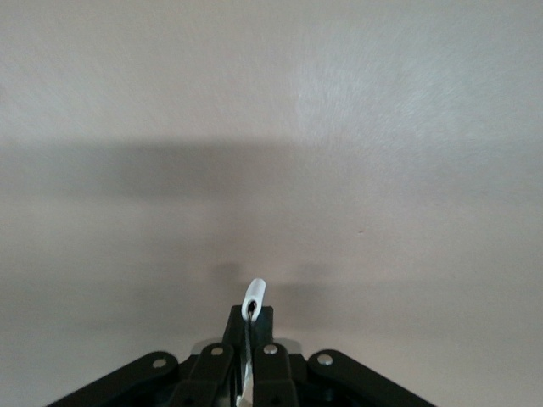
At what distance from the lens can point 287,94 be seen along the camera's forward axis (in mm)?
161

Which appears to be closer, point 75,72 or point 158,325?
point 75,72

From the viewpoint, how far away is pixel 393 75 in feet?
0.518

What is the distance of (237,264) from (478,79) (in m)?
0.153

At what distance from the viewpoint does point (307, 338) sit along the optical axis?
0.187 meters

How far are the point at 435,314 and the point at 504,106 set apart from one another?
0.114 m

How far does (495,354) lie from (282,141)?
0.173m

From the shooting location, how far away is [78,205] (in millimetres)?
175

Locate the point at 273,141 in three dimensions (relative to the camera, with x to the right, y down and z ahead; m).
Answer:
(0.000, -0.032, 0.166)

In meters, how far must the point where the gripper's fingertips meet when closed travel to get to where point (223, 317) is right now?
0.029

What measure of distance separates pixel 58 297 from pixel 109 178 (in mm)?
78

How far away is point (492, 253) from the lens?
17.5 cm

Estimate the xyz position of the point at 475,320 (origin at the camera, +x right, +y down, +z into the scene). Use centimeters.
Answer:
(11.4, 6.5, 18.3)

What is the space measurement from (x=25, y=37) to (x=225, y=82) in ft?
0.327

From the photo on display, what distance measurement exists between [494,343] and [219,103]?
202 mm

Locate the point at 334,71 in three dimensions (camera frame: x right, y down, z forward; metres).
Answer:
(0.030, -0.064, 0.158)

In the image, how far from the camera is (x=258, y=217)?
174 millimetres

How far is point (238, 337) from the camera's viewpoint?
13.0cm

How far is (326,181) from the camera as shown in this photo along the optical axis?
0.169 metres

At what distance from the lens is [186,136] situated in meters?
0.166

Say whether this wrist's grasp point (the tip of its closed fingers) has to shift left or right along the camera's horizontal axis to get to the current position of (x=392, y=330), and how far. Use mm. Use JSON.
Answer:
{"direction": "right", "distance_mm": 78}

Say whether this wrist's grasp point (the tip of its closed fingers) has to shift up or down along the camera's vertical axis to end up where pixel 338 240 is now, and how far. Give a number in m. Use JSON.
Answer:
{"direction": "up", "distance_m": 0.041}

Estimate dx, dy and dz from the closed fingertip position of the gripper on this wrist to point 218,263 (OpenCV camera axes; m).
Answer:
(-0.019, -0.028, 0.016)

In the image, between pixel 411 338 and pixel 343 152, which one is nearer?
pixel 343 152
